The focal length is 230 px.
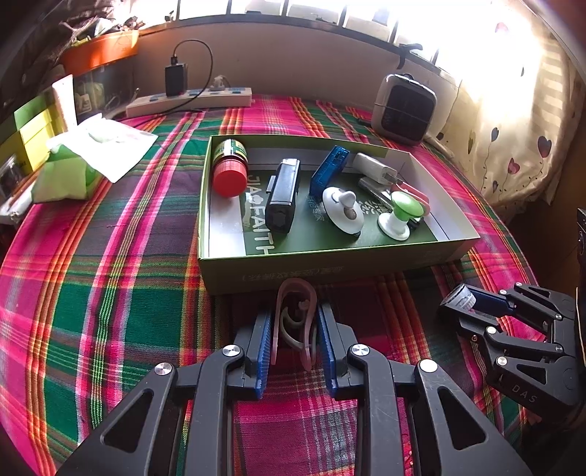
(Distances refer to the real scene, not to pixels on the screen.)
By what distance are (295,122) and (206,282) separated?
1.036 ft

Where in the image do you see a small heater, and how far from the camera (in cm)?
(403, 108), 32.1 cm

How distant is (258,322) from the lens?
0.321 feet

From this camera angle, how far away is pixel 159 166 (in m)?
0.201

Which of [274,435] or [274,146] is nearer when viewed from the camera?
[274,435]

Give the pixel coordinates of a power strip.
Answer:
(227,100)

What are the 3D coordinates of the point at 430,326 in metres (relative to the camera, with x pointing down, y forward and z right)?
(0.058, 0.139, 0.104)

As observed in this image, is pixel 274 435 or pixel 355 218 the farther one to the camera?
pixel 355 218

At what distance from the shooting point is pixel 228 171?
0.160m

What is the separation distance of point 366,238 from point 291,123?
0.819 ft

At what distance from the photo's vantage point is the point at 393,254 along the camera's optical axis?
136 mm

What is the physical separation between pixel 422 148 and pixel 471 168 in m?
0.207

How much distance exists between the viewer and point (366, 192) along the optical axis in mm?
224

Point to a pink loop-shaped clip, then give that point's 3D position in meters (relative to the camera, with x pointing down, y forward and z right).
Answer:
(296,282), at (0.018, 0.123, 0.002)

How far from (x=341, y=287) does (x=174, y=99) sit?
42.6cm

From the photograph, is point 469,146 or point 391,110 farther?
point 469,146

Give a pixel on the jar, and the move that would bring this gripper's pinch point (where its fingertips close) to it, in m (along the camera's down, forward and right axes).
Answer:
(462, 294), offset (0.000, 0.003, 0.129)

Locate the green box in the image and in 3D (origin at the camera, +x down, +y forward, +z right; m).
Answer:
(329, 261), at (0.007, 0.124, 0.021)

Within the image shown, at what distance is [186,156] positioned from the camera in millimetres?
216

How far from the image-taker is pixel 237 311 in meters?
0.126

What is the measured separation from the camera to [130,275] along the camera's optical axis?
125 millimetres

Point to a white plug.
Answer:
(373, 166)

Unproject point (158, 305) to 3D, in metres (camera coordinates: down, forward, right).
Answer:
(0.034, 0.118, -0.082)
